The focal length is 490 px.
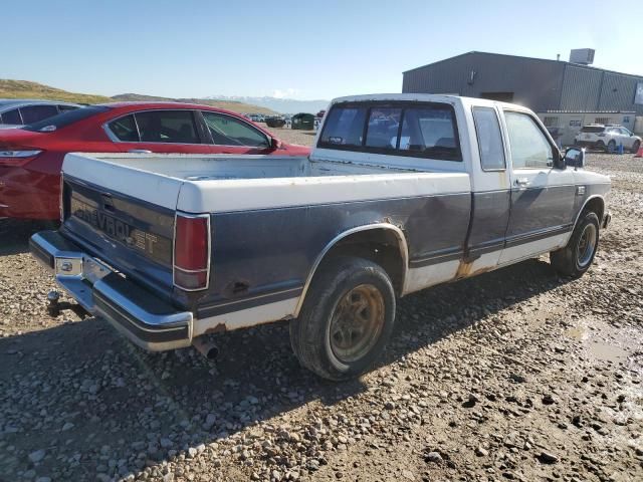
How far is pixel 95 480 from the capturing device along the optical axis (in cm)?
237

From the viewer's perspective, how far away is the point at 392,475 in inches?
99.6

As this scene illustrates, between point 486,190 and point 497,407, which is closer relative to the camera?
point 497,407

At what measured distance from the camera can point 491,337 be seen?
419cm

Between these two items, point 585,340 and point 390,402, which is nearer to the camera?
point 390,402

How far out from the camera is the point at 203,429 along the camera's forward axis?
278cm

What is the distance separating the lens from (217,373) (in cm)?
333

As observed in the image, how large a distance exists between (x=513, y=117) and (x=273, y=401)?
3.37 metres

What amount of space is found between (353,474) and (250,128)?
5.14 meters

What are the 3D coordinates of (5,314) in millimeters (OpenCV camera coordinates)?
(-2544, 594, 3980)

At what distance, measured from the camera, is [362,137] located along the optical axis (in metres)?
4.73

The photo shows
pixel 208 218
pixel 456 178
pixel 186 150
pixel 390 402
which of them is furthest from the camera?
pixel 186 150

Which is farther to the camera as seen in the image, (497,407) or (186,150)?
(186,150)

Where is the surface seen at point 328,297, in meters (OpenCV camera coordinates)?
(0.04, 0.34, 2.99)

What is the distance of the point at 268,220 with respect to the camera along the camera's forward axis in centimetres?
258

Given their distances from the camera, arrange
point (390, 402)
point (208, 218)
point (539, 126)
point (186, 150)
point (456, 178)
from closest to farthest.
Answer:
point (208, 218) → point (390, 402) → point (456, 178) → point (539, 126) → point (186, 150)

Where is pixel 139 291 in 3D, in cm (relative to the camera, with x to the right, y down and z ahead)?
(-98, 27, 266)

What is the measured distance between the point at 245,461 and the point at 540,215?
11.9ft

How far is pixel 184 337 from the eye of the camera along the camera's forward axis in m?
2.43

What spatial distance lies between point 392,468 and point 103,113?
193 inches

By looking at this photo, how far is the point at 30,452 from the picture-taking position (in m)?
2.51

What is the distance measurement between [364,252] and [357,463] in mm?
1386

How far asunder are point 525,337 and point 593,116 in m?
36.8
